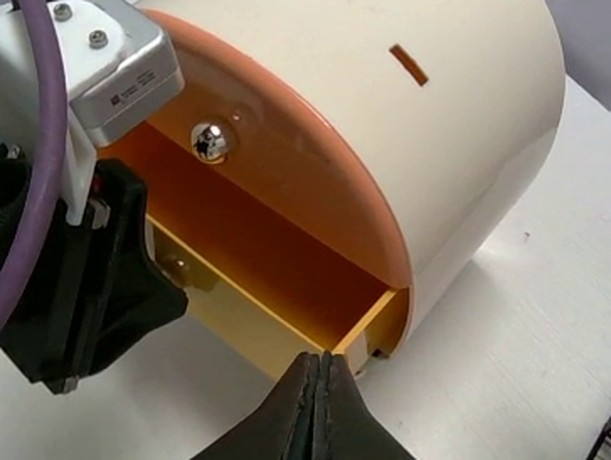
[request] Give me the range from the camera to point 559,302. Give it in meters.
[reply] 0.508 meters
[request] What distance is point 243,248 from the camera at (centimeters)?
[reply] 41.2 centimeters
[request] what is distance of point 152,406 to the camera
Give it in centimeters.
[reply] 46.1 centimeters
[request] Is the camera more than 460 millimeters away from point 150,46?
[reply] No
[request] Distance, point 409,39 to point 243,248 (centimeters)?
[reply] 16.7 centimeters
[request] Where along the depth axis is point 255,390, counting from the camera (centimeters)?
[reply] 46.8 centimeters
